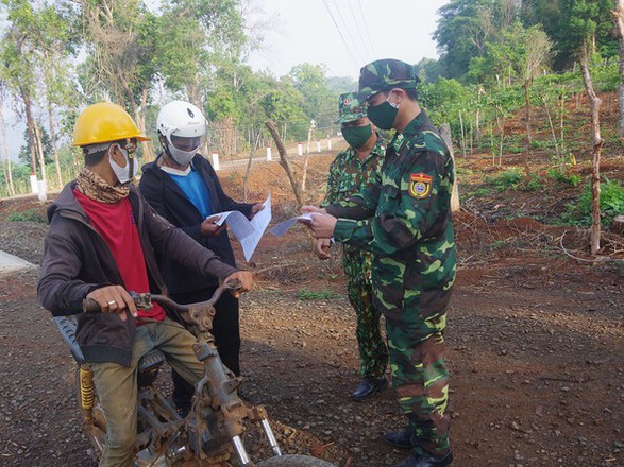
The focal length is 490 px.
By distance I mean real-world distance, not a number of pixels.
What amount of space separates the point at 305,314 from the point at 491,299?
2031 mm

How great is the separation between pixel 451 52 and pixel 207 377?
1965 inches

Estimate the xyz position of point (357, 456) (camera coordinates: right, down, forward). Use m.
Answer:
(0.26, 1.29, 2.80)

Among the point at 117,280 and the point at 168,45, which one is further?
the point at 168,45

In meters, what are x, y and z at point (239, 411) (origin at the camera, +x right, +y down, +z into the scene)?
(-0.27, 0.66, 1.79)

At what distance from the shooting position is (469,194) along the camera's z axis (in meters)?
11.6

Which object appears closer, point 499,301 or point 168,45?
point 499,301

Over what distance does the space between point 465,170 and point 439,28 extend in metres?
41.3

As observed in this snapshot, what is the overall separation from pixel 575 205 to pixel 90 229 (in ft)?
28.2

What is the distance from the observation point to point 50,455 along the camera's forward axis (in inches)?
117

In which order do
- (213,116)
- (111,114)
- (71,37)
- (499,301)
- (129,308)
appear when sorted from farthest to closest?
(213,116), (71,37), (499,301), (111,114), (129,308)

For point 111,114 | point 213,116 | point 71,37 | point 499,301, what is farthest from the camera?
point 213,116

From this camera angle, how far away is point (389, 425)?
3077mm

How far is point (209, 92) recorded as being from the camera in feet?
90.7

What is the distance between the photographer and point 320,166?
72.6 ft

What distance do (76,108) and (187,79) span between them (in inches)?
235

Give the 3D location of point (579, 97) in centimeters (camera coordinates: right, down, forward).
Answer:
(1106, -564, 2017)

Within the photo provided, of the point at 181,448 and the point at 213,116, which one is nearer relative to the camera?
the point at 181,448

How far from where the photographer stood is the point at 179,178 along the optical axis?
3.06 metres

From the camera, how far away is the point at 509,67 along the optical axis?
24569 mm

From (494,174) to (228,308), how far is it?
11.8 m

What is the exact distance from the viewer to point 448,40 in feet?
158

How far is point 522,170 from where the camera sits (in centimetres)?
1293
